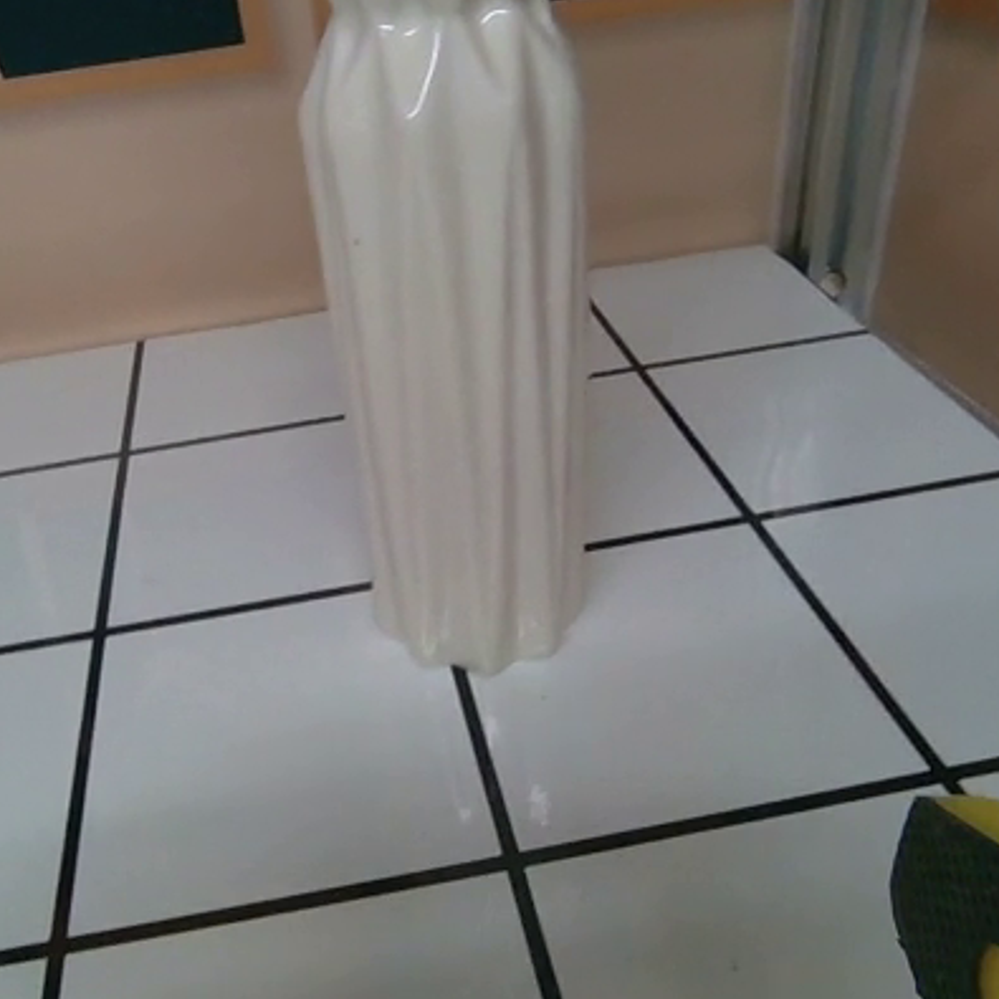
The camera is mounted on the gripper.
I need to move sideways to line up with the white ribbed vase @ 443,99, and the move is 7 mm right.
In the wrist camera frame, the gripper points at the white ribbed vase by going up.
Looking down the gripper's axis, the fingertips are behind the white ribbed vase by 125 mm.
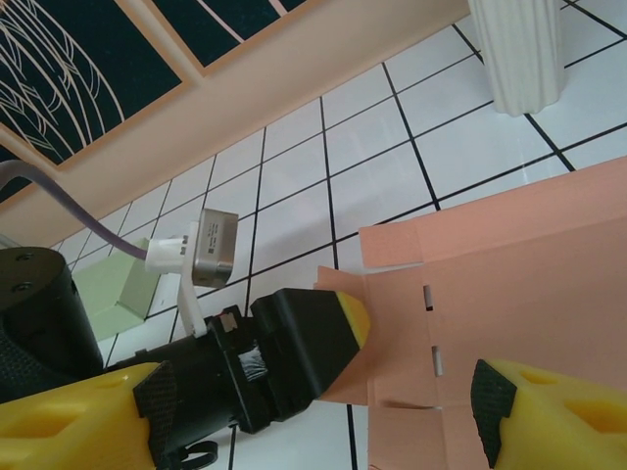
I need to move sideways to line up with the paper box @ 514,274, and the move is 134 mm right.
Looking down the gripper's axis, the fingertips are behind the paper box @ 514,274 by 155 mm.
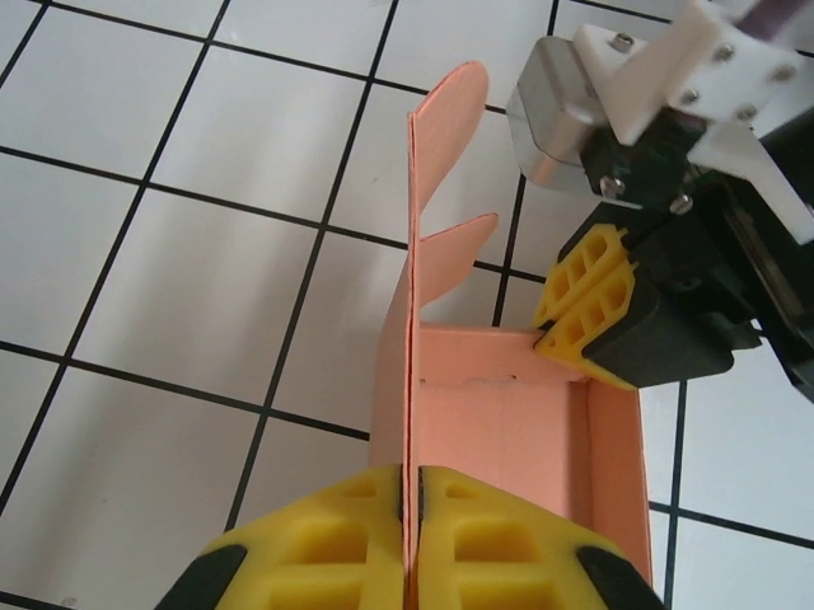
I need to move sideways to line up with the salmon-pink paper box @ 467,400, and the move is 28 mm right.
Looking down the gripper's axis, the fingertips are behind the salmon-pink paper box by 129 mm.
